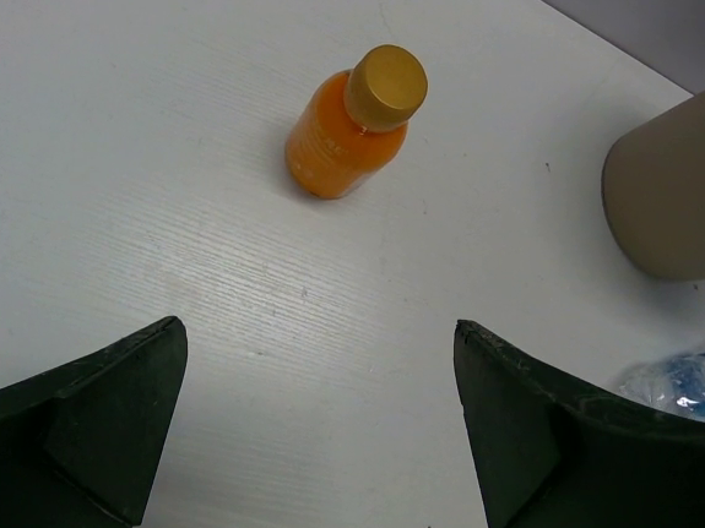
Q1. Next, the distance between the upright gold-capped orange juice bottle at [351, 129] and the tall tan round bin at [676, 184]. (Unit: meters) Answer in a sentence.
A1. The upright gold-capped orange juice bottle at [351, 129] and the tall tan round bin at [676, 184] sit about 0.283 m from each other.

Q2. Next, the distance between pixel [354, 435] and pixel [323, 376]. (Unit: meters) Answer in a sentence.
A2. Pixel [354, 435] and pixel [323, 376] sit about 0.047 m from each other.

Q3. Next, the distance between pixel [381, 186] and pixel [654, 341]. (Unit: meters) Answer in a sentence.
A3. Pixel [381, 186] and pixel [654, 341] sit about 0.301 m from each other.

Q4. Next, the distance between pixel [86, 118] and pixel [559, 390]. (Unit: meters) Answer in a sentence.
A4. Pixel [86, 118] and pixel [559, 390] sit about 0.322 m from each other.

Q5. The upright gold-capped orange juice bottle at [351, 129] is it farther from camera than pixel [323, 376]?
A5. No.

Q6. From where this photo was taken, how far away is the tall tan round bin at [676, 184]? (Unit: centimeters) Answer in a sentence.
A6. The depth of the tall tan round bin at [676, 184] is 39.0 cm.

